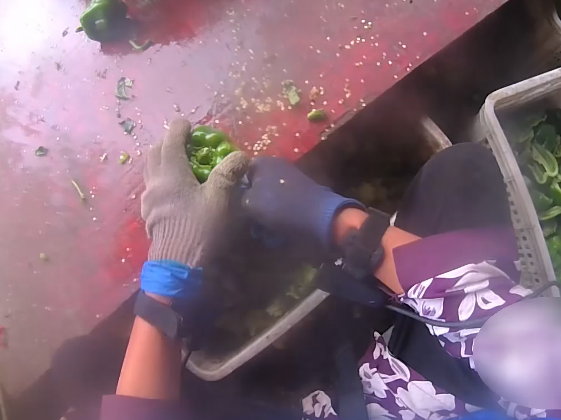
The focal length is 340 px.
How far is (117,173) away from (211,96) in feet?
0.557

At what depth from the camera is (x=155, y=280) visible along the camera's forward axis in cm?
30.0

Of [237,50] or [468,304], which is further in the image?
[237,50]

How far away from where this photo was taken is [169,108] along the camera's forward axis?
441 mm

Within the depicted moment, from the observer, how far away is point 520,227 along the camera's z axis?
0.452 meters

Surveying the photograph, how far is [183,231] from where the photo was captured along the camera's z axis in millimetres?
307

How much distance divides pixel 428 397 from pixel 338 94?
37.9 centimetres

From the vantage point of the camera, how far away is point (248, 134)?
0.421m

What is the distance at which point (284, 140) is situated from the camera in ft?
1.331

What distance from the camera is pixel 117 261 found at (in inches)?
16.57

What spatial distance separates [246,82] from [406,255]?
0.984 ft

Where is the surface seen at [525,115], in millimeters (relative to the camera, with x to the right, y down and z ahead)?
(498, -189, 545)

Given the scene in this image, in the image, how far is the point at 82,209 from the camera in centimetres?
43.6

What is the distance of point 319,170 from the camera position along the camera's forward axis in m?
0.643

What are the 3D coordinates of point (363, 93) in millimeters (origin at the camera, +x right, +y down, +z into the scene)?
(104, -147, 405)

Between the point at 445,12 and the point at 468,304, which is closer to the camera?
the point at 468,304

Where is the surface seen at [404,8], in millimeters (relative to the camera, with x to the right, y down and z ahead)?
(179, -294, 412)

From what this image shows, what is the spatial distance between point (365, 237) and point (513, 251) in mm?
148

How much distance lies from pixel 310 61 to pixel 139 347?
0.392 metres

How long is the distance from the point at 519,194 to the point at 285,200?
0.377 meters
